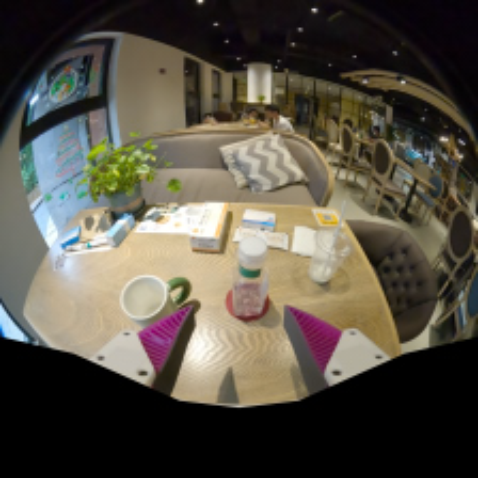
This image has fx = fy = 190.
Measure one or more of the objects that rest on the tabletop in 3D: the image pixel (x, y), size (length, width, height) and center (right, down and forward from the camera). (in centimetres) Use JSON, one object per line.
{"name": "clear plastic cup", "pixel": [327, 259], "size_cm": [7.7, 7.0, 10.3], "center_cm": [18.9, 4.7, 37.6]}

